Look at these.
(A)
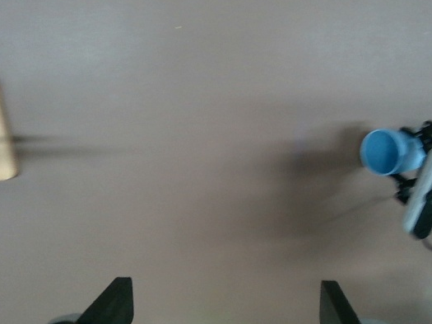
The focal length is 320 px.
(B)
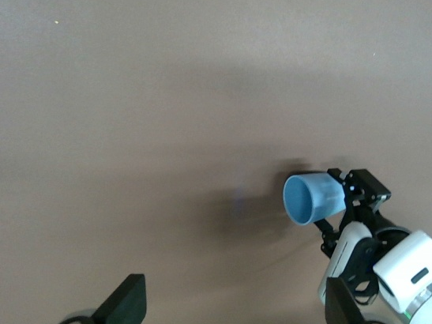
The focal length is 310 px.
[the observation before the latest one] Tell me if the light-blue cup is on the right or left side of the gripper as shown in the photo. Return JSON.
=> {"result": "right"}
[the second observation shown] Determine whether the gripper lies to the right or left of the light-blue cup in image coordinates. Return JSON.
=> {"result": "left"}
